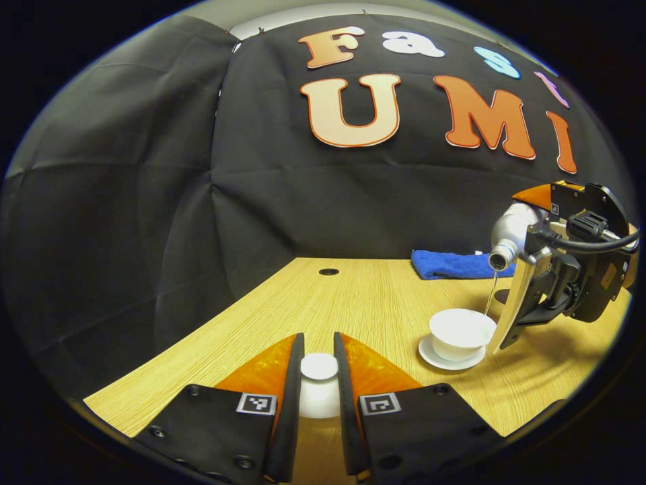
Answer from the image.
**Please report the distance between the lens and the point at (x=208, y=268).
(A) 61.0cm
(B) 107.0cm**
A

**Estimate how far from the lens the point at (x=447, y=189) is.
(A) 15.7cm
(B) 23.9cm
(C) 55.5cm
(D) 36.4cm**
C

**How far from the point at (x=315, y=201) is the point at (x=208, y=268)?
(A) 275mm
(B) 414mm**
B

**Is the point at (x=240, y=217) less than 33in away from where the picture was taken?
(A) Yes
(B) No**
A

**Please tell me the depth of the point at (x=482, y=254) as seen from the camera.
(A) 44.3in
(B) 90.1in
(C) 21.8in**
C

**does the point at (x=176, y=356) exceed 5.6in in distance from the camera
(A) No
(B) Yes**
B

